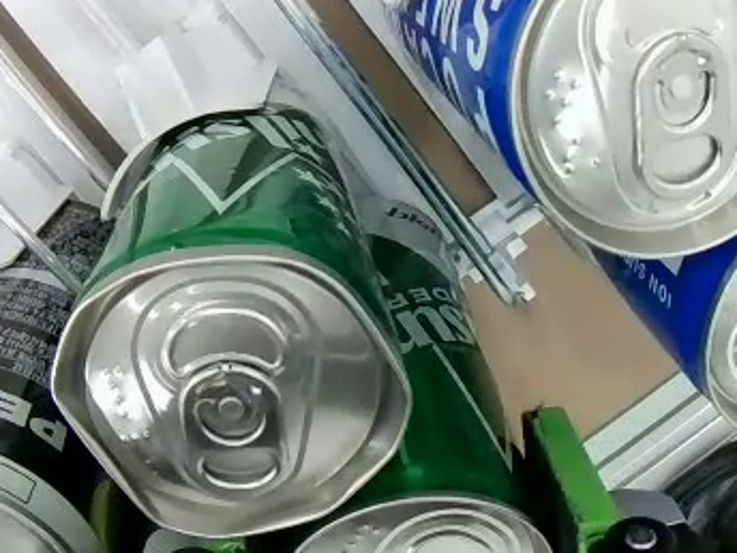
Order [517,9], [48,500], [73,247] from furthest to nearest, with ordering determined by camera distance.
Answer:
[73,247], [48,500], [517,9]

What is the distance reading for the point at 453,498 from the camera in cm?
12.1

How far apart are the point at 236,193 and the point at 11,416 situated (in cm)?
6.2

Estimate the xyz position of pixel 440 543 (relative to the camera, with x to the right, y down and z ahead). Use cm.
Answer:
(1.1, 4.5, 12.5)

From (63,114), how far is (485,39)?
159mm

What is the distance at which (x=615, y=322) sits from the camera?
28.5cm

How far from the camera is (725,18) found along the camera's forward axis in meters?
0.095

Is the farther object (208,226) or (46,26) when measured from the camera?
(46,26)

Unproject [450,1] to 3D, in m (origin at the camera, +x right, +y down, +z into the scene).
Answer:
(0.014, -0.048, 0.129)

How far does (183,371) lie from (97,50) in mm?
140

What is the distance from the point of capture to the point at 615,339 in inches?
11.36

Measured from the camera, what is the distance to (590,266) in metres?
0.272

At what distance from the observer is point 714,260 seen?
115mm

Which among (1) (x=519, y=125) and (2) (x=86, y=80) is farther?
(2) (x=86, y=80)

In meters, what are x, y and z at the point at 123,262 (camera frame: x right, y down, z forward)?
(-0.034, -0.002, 0.105)

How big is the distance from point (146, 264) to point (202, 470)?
3.1 centimetres

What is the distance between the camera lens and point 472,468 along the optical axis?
127 mm

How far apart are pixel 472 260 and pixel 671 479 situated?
363 millimetres

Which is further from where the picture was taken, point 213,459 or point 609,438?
point 609,438

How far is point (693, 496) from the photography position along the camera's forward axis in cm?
51.8

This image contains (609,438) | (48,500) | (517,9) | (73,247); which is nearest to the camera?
(517,9)

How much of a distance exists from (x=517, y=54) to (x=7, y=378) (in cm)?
11.0

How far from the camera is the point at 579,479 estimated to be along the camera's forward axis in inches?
4.89
